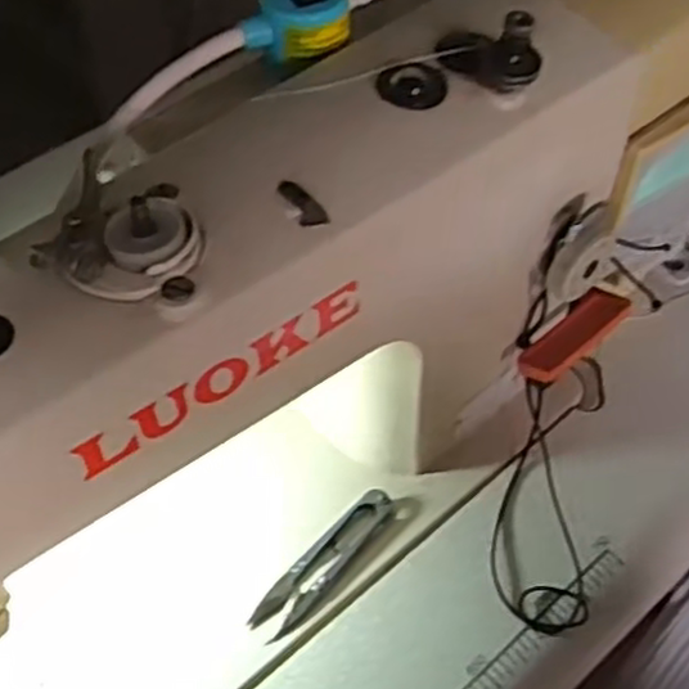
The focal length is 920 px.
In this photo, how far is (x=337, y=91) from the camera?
0.397 m

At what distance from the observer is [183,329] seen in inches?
12.69

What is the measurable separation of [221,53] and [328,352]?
149 millimetres

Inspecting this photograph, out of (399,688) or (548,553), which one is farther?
(548,553)

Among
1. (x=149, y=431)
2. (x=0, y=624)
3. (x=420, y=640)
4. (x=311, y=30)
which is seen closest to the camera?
(x=149, y=431)

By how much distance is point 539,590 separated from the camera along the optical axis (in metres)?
0.487

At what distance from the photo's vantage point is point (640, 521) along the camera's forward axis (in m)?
0.509

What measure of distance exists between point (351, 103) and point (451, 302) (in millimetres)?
105

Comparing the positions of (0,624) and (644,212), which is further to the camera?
(644,212)

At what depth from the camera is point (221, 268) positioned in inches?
13.10

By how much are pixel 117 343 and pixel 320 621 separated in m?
0.226

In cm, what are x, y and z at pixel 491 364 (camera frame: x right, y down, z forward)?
(8.2, 1.2, 51.2)

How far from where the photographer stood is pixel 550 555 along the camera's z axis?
49.7 cm

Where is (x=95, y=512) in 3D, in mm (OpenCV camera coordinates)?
(-93, 63, 342)

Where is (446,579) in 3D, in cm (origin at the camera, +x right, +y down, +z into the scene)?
(5.6, 12.8, 49.2)

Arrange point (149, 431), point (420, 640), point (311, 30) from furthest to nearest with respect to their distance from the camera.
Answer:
point (420, 640), point (311, 30), point (149, 431)

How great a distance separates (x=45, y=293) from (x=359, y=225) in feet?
0.382

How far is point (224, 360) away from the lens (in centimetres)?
34.0

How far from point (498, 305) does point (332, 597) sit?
17.6 centimetres

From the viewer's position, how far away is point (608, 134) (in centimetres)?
44.9

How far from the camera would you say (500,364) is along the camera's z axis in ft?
1.697

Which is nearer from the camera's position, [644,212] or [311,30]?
[311,30]

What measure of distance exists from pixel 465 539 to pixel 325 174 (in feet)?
0.782
